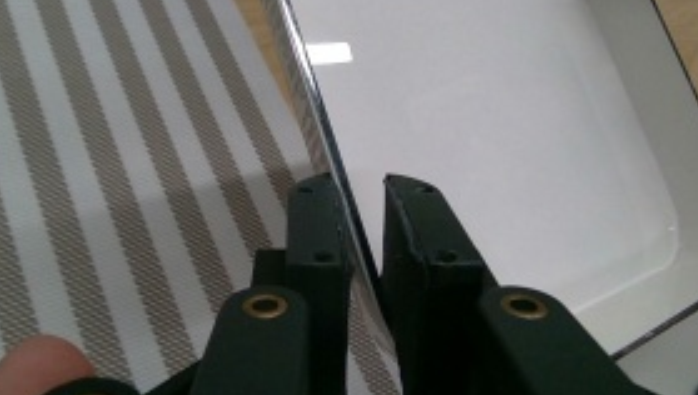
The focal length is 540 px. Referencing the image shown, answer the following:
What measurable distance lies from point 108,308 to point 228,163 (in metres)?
0.08

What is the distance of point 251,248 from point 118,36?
0.381 ft

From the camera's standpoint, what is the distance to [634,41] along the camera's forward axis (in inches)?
8.39

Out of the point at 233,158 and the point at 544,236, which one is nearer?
the point at 544,236

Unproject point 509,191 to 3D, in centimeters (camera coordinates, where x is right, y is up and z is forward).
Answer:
(5.1, 0.2, 17.8)

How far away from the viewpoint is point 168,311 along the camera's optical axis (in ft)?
0.64

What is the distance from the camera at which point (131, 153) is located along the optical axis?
216 millimetres

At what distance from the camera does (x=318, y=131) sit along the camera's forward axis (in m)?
0.11

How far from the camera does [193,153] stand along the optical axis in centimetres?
22.8

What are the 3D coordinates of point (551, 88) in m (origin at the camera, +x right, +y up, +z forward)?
(0.073, 0.039, 0.200)

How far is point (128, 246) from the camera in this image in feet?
0.65

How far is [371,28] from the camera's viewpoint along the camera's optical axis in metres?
0.17

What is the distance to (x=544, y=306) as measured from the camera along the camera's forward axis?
7.2cm

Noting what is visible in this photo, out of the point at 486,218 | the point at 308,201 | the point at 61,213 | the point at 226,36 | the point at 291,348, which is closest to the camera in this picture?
the point at 291,348

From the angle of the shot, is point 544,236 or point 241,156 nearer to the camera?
point 544,236

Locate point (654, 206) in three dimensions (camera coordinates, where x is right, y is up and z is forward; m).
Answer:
(0.111, -0.003, 0.205)

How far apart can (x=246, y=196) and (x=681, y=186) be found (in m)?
0.17

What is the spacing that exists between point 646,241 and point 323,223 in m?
0.16

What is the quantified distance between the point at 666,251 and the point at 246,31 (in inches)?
8.13

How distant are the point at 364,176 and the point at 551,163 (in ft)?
0.25

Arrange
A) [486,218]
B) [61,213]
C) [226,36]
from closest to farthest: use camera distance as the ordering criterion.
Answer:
[486,218]
[61,213]
[226,36]

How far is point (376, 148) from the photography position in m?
0.16
